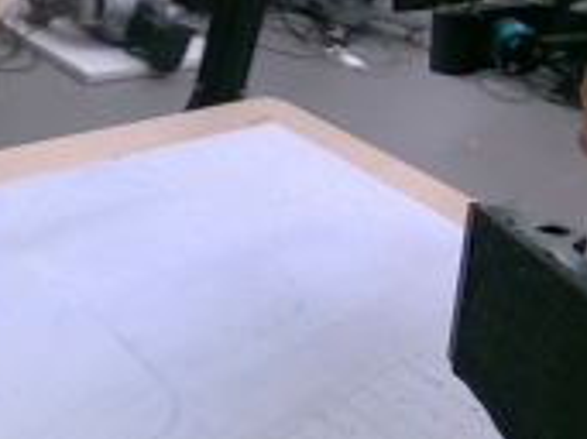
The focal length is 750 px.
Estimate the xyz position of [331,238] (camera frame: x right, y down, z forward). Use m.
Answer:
(0.024, 0.013, 0.551)

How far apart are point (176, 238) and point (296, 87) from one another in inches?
93.56

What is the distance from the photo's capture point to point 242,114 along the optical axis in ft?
2.445

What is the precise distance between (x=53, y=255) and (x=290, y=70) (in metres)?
2.585

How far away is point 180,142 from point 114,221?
0.571 ft

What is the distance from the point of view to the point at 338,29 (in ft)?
11.858

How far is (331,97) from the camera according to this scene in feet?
9.206

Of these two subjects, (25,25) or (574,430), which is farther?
(25,25)

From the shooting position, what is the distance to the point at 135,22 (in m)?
2.522

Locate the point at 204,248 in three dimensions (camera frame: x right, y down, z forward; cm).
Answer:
(-6.0, 1.9, 49.1)

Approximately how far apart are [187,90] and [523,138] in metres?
1.269

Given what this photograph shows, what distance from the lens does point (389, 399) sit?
0.417 m

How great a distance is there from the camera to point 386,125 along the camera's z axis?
105.92 inches

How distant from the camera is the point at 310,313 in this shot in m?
0.463

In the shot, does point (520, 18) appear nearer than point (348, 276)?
Yes

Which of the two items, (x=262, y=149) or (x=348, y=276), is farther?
(x=262, y=149)

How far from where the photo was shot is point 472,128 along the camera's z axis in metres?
2.887
